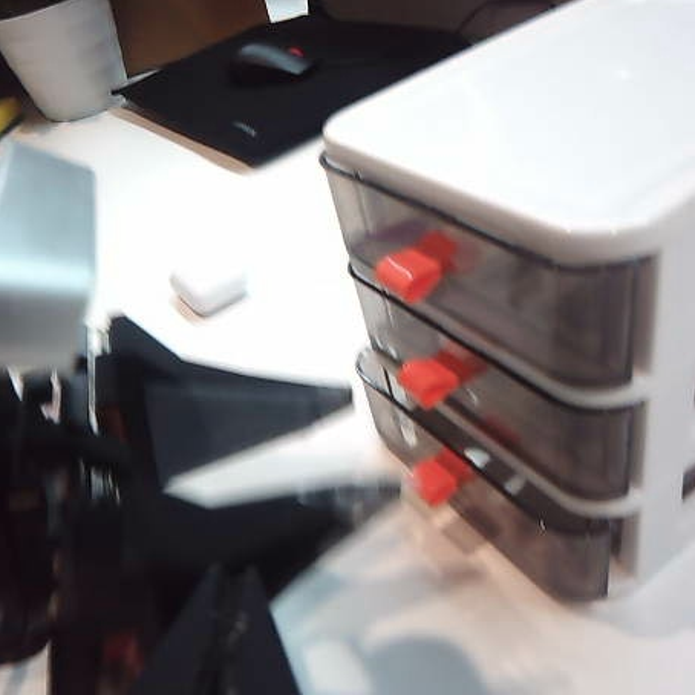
Should the TCP slide left or right to align with the top handle at [412, 274]?
right
How far must the jaws travel forward to reach the level of the top handle at [412, 274], in metres?
0.128
